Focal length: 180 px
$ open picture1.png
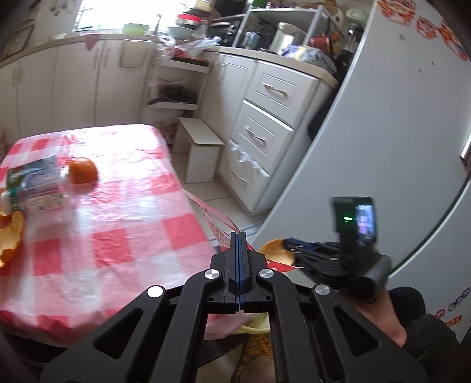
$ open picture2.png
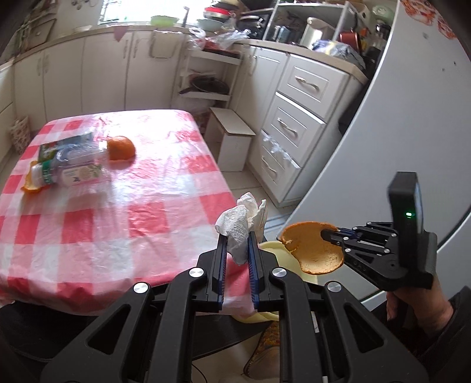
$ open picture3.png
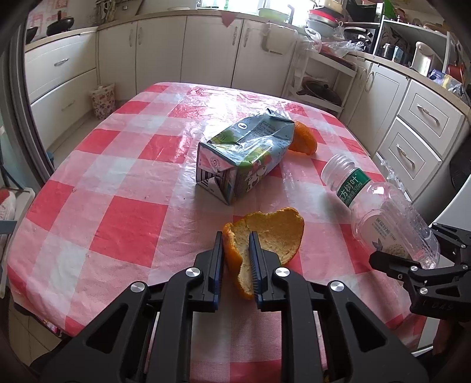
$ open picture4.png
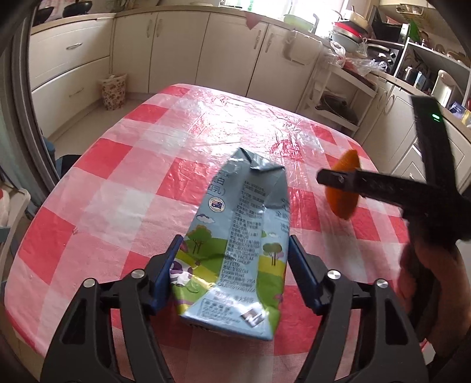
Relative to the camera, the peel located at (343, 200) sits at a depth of 16.2 cm.
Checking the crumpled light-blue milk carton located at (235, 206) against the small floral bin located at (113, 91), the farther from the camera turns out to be the small floral bin.
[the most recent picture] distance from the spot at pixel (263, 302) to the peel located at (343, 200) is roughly 13.8 cm
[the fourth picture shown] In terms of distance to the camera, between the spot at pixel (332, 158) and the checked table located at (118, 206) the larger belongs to the spot at pixel (332, 158).
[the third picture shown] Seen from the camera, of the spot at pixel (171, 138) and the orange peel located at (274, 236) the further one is the spot at pixel (171, 138).
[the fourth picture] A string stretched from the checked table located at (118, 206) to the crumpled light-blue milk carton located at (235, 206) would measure 9.7 cm.
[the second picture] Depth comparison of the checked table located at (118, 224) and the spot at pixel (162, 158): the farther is the spot at pixel (162, 158).
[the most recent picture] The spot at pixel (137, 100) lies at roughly 115.4 cm from the camera.
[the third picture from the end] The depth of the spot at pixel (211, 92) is 109.0 cm.
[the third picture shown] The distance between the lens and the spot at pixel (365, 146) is 77.2 cm.
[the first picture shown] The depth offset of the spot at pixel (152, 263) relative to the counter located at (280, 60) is -39.0 cm.
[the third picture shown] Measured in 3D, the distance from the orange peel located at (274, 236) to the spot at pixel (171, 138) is 17.0 cm.
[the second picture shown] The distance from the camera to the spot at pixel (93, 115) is 37.8 cm.
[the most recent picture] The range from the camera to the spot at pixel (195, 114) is 25.8 cm.
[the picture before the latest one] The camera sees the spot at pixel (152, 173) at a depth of 16.4 cm.
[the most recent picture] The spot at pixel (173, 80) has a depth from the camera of 105.4 cm.
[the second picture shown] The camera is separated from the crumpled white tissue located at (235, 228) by 11.5 cm.
